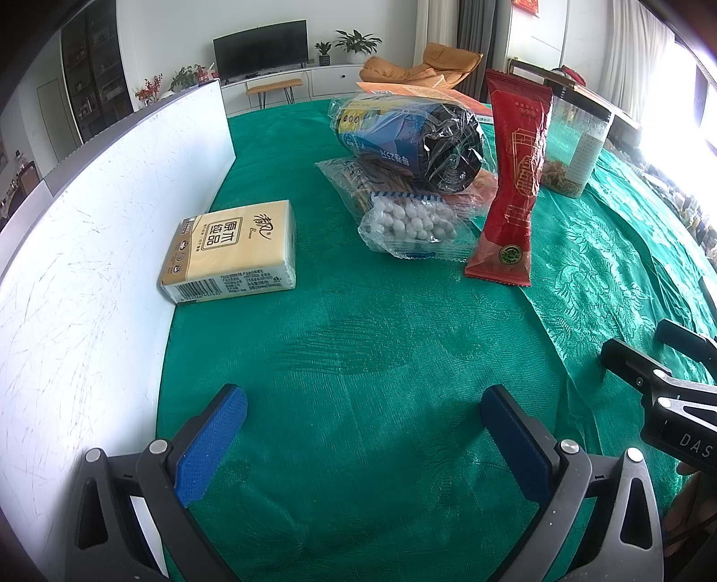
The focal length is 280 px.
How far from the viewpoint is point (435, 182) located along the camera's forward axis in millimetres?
150

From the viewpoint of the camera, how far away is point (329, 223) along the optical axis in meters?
0.18

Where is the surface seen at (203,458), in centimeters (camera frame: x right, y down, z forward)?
(-5.1, 4.8, 6.9)

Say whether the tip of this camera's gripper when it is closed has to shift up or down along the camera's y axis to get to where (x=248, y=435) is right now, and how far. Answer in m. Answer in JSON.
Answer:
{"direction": "down", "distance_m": 0.020}

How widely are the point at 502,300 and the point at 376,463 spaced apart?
4.26 inches

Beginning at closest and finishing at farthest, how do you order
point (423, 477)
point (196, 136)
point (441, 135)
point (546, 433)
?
point (546, 433) → point (423, 477) → point (441, 135) → point (196, 136)

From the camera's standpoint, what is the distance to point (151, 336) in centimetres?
11.2

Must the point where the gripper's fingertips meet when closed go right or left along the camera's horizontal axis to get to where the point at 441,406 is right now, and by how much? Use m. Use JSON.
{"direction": "right", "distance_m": 0.035}

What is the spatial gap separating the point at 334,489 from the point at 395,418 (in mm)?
39

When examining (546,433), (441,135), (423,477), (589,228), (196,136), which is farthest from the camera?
(589,228)

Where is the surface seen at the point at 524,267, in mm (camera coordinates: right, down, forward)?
(95, -24, 141)

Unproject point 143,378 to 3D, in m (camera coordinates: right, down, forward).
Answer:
(-0.104, 0.034, 0.099)

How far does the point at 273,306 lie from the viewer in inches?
5.53

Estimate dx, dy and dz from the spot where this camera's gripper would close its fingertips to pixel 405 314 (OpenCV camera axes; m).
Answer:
(0.022, -0.031, 0.007)

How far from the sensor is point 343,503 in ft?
0.29

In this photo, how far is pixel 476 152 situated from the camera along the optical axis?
0.15 metres

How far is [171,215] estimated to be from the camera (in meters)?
0.14

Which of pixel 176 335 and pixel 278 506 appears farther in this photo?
pixel 176 335

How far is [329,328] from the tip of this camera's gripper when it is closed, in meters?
0.03

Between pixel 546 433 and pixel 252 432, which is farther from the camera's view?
pixel 252 432

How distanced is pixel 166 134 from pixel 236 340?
139 millimetres

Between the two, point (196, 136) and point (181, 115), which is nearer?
point (181, 115)

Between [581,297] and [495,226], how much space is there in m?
0.08

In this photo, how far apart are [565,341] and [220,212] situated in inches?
8.59

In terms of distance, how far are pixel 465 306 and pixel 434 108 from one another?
0.11m

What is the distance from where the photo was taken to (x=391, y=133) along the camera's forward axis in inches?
5.49

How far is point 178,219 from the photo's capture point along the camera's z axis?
147 mm
